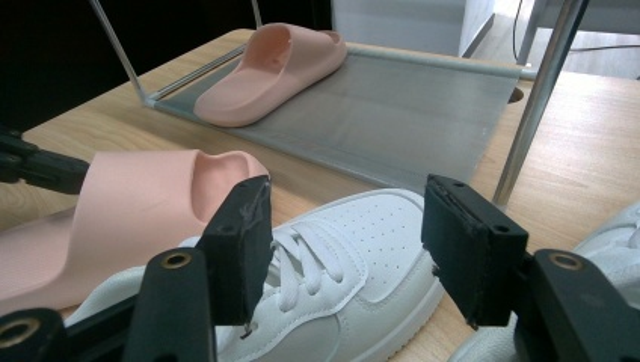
true distance the surface at (x=195, y=223) to the surface at (x=513, y=106) (cm):
35.8
true distance the surface at (x=417, y=64) to the surface at (x=433, y=157) (cm):
20.9
true distance the surface at (x=91, y=273) to the surface at (x=316, y=323) (cm):
17.5
